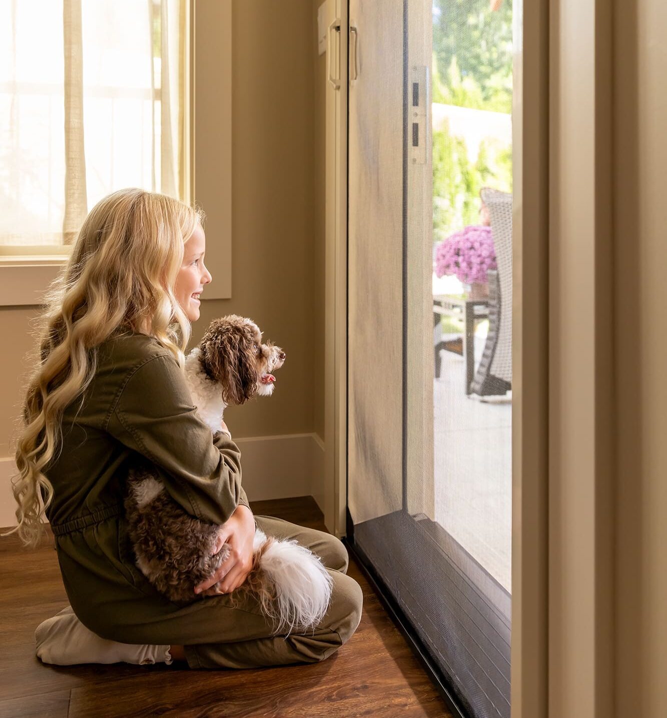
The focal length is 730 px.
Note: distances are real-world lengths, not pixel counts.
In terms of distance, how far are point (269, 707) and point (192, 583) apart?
276mm

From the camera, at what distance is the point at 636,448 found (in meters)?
0.81

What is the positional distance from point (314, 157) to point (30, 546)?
1.54 meters

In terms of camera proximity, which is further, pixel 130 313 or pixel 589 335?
pixel 130 313

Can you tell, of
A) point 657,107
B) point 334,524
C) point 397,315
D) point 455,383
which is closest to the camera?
point 657,107

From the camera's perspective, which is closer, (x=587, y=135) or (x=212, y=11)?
(x=587, y=135)

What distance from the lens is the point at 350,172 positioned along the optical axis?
2070 millimetres

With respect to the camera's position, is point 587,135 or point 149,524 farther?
point 149,524

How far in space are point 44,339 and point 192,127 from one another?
115cm

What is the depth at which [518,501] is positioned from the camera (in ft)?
3.14

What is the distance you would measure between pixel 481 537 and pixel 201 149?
5.41 ft

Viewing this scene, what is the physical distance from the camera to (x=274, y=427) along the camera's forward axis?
8.53 feet

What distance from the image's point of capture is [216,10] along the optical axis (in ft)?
7.65

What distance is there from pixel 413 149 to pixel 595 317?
791 mm

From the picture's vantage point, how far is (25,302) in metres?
2.31

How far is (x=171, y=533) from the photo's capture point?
1376 millimetres

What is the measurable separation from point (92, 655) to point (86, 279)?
79 centimetres

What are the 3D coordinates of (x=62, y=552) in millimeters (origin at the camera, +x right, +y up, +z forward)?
(-551, -394, 1479)

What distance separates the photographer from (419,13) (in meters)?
1.44

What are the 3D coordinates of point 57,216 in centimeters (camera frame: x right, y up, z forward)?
(-89, 46, 234)

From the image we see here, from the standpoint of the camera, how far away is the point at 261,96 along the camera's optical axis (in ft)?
8.04

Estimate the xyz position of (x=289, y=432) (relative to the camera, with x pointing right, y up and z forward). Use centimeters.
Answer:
(-16, -26, 261)

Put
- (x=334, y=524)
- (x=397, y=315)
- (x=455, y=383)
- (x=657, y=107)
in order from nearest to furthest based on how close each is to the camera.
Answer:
(x=657, y=107), (x=455, y=383), (x=397, y=315), (x=334, y=524)
